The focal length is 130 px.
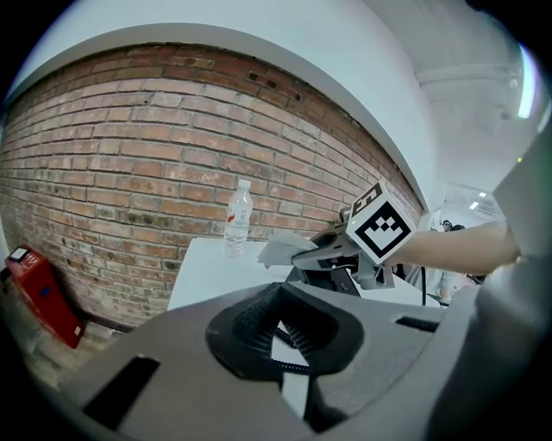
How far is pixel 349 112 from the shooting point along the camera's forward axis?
1.531 feet

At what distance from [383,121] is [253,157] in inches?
26.66

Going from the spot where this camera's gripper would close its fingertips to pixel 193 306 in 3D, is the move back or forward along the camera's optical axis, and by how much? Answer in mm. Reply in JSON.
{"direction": "back", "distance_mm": 52}

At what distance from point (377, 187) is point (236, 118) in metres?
0.464

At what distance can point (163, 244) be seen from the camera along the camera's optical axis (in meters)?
0.385

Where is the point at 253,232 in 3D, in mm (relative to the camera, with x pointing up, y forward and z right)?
(-50, 514, -98)

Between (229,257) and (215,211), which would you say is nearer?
(229,257)

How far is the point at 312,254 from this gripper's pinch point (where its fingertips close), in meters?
0.110

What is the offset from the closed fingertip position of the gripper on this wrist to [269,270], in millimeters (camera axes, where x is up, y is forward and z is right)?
(-96, 255, -32)

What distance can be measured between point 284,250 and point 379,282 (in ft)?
0.587

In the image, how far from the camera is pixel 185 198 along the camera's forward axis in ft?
1.254

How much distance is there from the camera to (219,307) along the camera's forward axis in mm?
60

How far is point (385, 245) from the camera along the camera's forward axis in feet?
0.415

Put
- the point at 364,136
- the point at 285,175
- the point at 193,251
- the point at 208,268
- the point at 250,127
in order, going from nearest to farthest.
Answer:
the point at 208,268
the point at 193,251
the point at 250,127
the point at 285,175
the point at 364,136

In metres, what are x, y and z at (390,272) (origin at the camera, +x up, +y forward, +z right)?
(-0.088, 0.168, 0.187)

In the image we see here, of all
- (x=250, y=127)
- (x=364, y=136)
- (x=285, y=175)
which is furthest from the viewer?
(x=364, y=136)

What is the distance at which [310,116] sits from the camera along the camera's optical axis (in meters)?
0.461

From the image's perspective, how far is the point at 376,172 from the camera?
0.736 metres

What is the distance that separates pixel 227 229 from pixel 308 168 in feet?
1.344

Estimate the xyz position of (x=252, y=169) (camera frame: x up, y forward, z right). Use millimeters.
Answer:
(181, 443, -91)

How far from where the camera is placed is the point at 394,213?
0.374 feet

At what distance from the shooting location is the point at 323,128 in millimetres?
501

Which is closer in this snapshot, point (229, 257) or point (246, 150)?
point (229, 257)

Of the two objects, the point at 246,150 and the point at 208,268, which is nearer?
the point at 208,268

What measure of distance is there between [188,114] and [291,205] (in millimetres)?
510

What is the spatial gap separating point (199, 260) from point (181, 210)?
0.648ft

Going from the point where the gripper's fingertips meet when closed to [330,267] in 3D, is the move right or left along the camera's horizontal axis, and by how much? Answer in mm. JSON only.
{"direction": "right", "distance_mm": 75}
